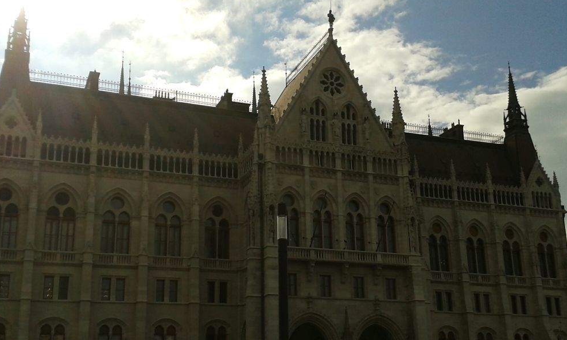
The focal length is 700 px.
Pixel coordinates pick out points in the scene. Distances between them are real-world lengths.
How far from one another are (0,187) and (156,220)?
11048 mm

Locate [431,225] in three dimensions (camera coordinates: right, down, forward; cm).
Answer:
(1273, 479, 6040)

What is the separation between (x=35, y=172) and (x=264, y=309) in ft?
60.9

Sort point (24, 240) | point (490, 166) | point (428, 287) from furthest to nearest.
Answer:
1. point (490, 166)
2. point (428, 287)
3. point (24, 240)

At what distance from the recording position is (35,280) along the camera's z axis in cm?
4786

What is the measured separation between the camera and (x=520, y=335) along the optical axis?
60299mm

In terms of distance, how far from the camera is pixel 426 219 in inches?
2367

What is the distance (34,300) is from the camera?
47.5 meters

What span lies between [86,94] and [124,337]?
66.8ft

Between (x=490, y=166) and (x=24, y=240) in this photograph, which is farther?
(x=490, y=166)

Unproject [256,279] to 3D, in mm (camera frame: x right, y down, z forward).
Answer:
(-1870, 7686, 49291)

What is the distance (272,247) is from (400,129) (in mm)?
16001

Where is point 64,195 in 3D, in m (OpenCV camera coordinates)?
(-15.64, 1.81, 50.62)

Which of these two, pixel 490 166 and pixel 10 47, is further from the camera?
pixel 490 166

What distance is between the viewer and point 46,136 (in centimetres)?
5082

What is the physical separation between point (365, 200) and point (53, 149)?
23.5 m

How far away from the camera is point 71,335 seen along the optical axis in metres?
47.6

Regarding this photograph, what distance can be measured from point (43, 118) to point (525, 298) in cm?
4312

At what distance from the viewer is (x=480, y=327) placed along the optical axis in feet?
194

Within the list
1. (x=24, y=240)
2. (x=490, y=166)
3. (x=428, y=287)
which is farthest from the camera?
(x=490, y=166)

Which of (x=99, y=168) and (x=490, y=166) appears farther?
(x=490, y=166)

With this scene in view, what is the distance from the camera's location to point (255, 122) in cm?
6275

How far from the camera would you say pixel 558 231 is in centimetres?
6488
